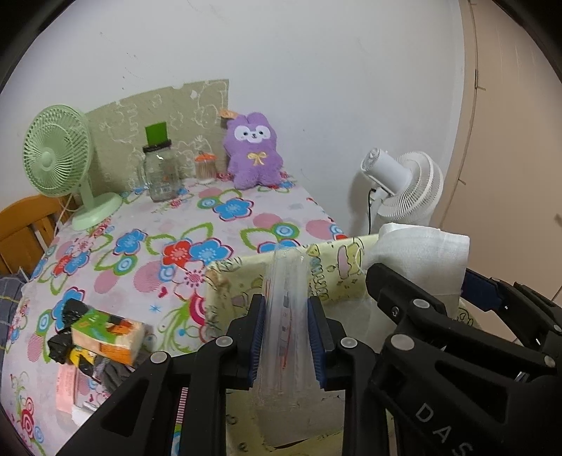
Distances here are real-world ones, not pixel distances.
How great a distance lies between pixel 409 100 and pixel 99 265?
1.074 m

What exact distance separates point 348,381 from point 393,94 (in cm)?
88.6

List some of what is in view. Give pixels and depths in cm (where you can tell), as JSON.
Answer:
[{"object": "glass jar", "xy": [162, 172]}, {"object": "purple plush rabbit", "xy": [255, 151], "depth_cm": 47.7}, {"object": "floral tablecloth", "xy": [225, 225], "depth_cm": 38.1}, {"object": "green desk fan", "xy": [58, 154]}, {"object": "tissue pack", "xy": [109, 333], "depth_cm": 14.2}, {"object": "flattened clear plastic bag", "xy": [286, 316]}]

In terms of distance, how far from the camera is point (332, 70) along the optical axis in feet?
1.612

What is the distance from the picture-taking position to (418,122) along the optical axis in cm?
67.4

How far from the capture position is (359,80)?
528mm

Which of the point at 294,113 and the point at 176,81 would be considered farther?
the point at 294,113

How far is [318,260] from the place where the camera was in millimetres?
188

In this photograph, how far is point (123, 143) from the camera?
0.439 metres

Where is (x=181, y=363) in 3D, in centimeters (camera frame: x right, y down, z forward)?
(-3.7, 4.3, 6.4)

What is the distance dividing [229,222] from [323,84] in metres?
0.518

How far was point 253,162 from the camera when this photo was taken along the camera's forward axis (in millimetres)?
478

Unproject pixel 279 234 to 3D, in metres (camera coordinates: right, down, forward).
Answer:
(-0.007, -0.018, 0.363)

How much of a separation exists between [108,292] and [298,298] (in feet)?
0.984

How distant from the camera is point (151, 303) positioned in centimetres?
23.8

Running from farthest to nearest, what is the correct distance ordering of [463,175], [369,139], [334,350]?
[463,175]
[369,139]
[334,350]

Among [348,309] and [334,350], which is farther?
[348,309]

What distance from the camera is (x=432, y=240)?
93 mm
